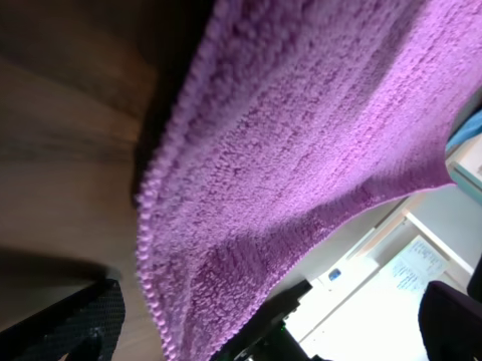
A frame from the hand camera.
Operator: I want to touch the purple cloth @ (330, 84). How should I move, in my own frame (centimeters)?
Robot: 1.9 cm to the right, 5.6 cm up and 2.4 cm forward.
